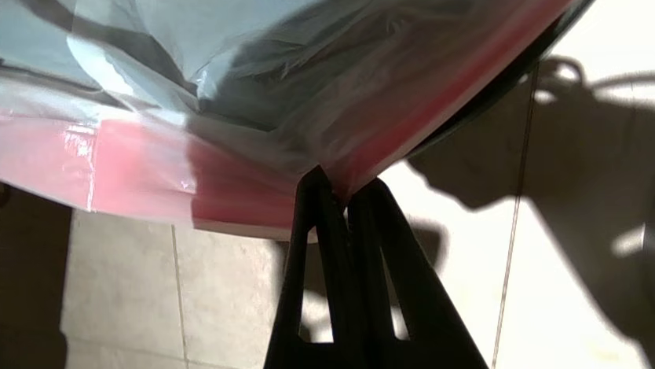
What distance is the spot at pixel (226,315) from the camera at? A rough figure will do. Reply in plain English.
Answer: About 0.48m.
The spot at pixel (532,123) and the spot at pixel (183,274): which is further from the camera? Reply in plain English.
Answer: The spot at pixel (183,274) is farther.
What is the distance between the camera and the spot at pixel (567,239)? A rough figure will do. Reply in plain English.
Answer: Its depth is about 0.40m.
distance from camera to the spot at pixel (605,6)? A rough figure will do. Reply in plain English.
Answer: The depth is 0.35m.
